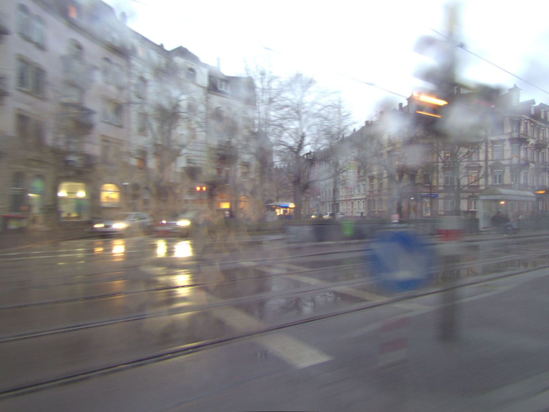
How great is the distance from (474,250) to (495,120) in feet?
4.10

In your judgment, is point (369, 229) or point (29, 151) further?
point (29, 151)

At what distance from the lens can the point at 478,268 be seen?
2.89m

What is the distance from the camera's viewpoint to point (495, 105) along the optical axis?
130 inches

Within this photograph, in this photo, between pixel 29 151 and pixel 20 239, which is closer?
pixel 20 239

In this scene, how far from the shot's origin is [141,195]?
110 feet

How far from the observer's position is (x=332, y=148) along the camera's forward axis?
29.1m

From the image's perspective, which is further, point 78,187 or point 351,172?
point 78,187

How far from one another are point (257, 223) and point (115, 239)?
27.8 ft

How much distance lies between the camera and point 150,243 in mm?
9664

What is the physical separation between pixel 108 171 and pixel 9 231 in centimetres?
1109

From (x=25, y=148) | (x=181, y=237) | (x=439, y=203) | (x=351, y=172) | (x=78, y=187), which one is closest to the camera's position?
(x=439, y=203)

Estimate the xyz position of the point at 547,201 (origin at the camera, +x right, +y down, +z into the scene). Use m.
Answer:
(46.14, -0.74, 56.26)

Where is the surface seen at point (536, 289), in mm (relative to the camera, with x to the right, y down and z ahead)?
(4663, 1428, 5899)

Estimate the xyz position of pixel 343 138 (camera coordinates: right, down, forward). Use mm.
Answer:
(5739, -5403, 28097)

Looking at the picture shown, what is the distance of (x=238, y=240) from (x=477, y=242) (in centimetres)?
1855

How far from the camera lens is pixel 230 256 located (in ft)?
32.4

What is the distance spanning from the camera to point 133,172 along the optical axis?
107ft

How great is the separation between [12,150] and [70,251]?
46.6 ft

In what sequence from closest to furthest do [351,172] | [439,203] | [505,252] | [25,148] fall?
[505,252], [439,203], [351,172], [25,148]

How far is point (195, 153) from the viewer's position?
986 cm

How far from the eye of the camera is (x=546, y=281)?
6311 millimetres

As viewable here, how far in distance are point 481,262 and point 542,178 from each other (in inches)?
2644
